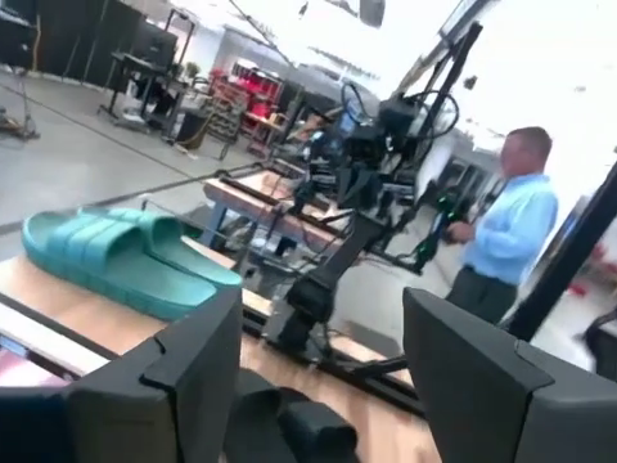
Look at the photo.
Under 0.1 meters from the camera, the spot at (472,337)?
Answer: Yes
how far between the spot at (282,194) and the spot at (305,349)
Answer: Roughly 1.298 meters in a straight line.
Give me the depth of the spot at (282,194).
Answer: Somewhere near 2.044 meters.
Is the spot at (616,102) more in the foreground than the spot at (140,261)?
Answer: No
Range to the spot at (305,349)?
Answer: I'd say 0.820 meters.
